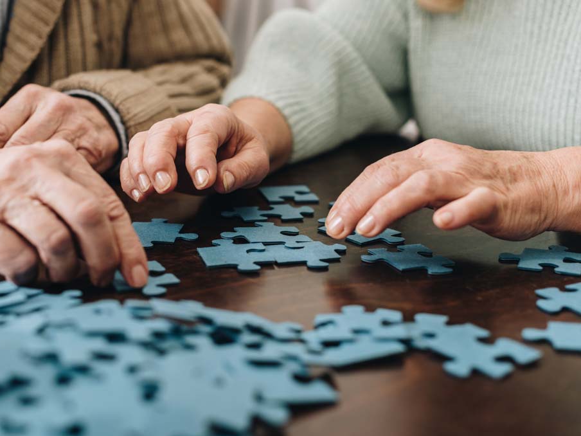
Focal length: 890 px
Measure the single puzzle piece at pixel (477, 352) for me, longest side. (Unit: cm) Digits only. 6.3
Compute the depth of the single puzzle piece at pixel (477, 352) in camera coordinates. (Unit: cm) Digits only. 47.2
